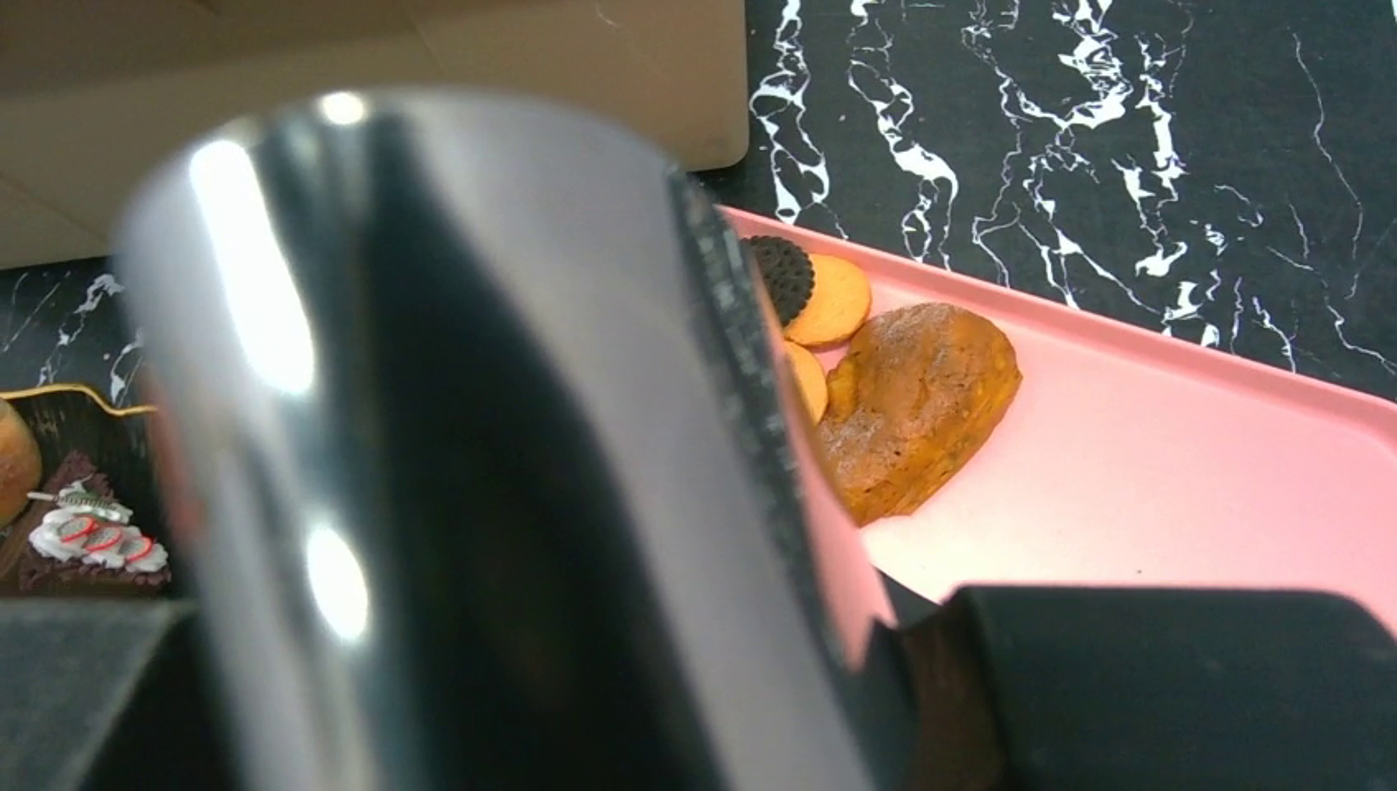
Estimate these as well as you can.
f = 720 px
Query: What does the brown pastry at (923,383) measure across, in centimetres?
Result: Approx. 7.8 cm
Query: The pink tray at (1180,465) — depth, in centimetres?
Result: Approx. 25.2 cm
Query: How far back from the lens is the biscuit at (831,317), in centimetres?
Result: Approx. 28.0 cm
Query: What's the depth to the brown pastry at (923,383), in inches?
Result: Approx. 9.9 in
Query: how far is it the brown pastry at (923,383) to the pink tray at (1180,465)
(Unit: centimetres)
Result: Approx. 9.7 cm
